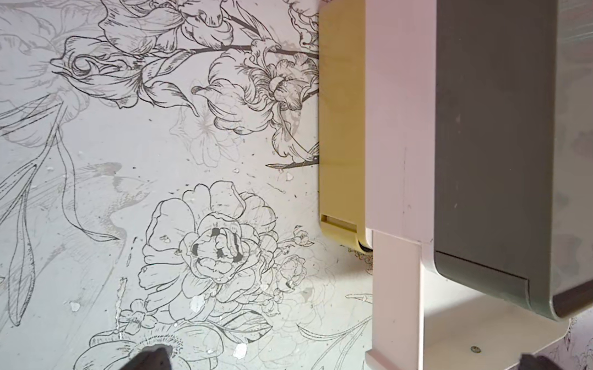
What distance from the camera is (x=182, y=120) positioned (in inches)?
11.50

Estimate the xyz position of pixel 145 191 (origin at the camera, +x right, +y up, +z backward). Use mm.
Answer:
(-106, -3, -287)

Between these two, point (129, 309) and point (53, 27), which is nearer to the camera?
point (53, 27)

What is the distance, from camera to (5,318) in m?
0.26

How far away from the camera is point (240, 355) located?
32.8cm

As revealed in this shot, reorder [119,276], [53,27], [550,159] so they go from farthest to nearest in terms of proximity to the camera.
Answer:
[119,276], [53,27], [550,159]

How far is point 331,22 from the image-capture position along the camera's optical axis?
1.027 ft

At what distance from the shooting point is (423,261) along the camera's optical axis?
0.731 ft

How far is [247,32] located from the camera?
0.31 meters

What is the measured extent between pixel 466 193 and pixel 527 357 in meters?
0.11

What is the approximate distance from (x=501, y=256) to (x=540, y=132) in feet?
0.20

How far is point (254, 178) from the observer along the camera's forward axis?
319 mm

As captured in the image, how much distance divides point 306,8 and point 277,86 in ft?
0.24

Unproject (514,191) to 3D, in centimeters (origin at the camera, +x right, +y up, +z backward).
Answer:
(10.4, -0.3, -16.4)

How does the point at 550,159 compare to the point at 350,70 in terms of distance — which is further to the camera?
the point at 350,70

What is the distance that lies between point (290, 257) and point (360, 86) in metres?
0.15

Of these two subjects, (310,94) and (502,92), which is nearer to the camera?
(502,92)

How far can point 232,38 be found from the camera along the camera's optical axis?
30.2 cm

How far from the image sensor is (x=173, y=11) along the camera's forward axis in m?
0.28

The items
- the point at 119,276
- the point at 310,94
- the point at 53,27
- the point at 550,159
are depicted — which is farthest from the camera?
the point at 310,94

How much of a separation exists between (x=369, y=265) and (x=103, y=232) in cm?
23.3

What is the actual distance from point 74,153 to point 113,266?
0.252 ft

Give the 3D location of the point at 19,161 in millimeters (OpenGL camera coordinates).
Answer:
(-169, 15, -256)
